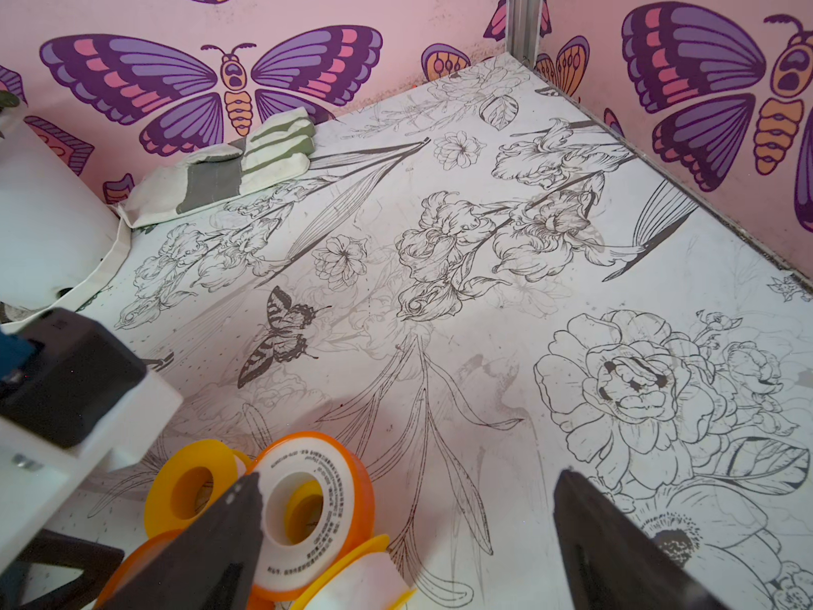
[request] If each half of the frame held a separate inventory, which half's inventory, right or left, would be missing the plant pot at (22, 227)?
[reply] right
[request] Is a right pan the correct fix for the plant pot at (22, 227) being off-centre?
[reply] no
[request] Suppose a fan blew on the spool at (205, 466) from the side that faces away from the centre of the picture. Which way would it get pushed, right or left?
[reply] right
